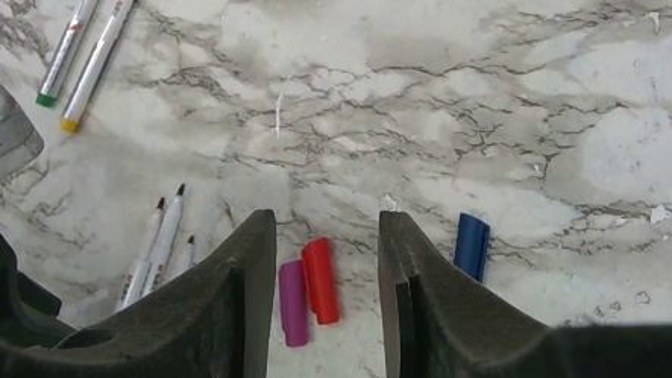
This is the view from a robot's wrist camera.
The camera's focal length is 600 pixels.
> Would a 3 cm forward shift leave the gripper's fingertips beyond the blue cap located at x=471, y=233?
No.
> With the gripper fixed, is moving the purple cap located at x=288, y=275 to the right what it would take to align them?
Yes.
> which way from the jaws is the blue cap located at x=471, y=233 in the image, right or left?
Right.
